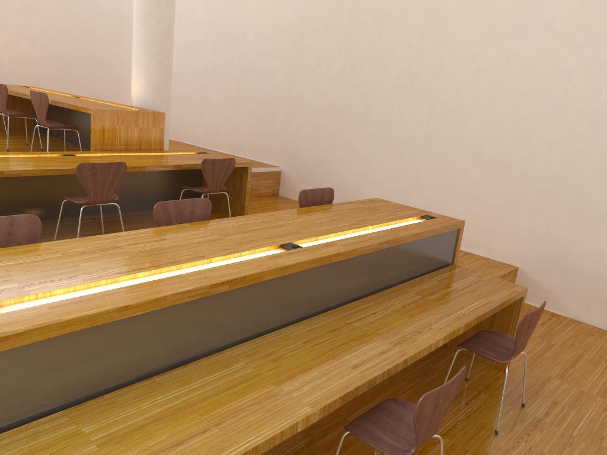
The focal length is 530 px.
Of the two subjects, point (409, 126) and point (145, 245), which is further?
point (409, 126)

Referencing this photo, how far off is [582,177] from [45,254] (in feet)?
13.7

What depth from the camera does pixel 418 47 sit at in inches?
209

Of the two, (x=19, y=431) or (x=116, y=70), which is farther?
(x=116, y=70)

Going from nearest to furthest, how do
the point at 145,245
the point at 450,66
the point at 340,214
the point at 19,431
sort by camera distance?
the point at 19,431 → the point at 145,245 → the point at 340,214 → the point at 450,66

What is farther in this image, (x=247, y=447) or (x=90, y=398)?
(x=90, y=398)

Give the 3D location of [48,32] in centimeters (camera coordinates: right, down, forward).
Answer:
(-374, -286, 772)

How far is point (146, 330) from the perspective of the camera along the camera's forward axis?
1873 millimetres

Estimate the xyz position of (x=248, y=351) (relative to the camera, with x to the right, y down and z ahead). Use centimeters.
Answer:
(-23, 52, 219)

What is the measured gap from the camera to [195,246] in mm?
2465

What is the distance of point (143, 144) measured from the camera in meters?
5.23

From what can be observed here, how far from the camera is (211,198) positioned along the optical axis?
575cm

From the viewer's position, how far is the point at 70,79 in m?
8.12

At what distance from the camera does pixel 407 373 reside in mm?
3375

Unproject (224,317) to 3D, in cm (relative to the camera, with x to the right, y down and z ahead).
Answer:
(-32, 37, 215)

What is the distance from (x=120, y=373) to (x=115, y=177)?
94.4 inches

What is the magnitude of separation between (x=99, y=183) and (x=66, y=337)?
2.42 meters

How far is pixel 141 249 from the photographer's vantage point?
233cm

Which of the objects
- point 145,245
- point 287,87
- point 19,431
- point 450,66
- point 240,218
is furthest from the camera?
point 287,87

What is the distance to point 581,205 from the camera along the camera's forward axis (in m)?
4.49

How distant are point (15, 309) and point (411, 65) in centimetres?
464

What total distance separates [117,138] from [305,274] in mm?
3261

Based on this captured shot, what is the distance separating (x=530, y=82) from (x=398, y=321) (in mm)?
3065
